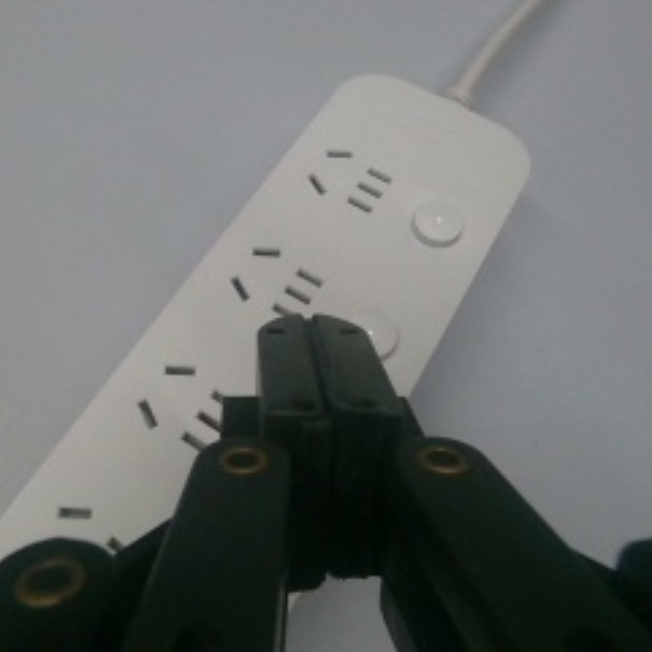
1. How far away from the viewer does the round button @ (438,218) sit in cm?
17.1
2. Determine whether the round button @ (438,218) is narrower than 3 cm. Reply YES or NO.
YES
